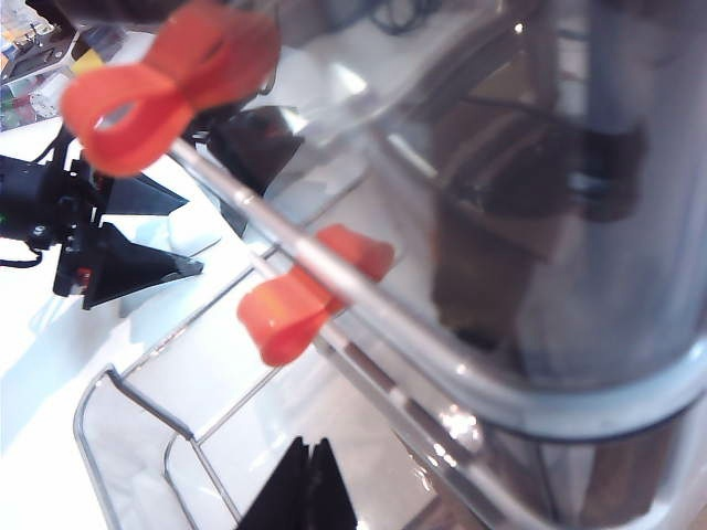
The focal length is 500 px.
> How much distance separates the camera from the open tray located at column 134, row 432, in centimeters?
16.4 centimeters
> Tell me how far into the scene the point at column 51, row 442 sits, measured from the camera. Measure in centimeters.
34.2 centimeters
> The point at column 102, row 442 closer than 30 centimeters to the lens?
yes
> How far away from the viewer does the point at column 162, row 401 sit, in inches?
13.1 inches
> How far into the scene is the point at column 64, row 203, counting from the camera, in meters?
0.366 meters
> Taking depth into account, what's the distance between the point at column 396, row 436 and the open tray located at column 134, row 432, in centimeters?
13.9 centimeters
